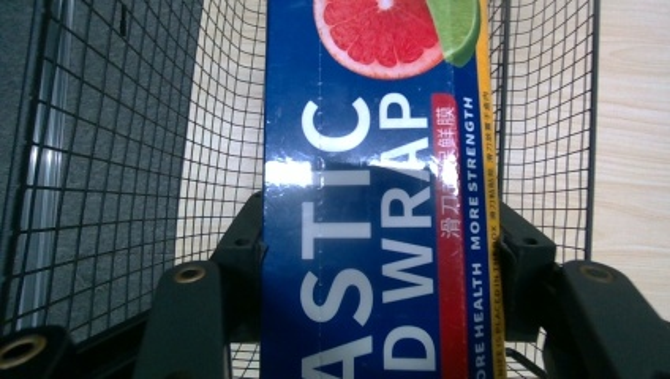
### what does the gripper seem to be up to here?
moving a box into or out of a basket

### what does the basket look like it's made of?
it looks like black metal wire mesh.

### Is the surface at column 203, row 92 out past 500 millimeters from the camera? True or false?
false

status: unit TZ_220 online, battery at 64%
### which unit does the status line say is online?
TZ_220

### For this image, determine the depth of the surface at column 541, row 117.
337 millimeters

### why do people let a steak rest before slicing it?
resting helps the meat hold on to its juices so less runs out when you cut it.

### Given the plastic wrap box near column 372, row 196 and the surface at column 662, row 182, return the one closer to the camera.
the plastic wrap box near column 372, row 196

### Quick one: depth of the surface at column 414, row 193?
64 millimeters

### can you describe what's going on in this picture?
a dark blue box with white lettering and pictures of citrus fruit is held upright between two black gripper fingers. behind it there's a black wire mesh basket, with a pale wood-look surface showing through and a dark grey fabric-like surface on the left.

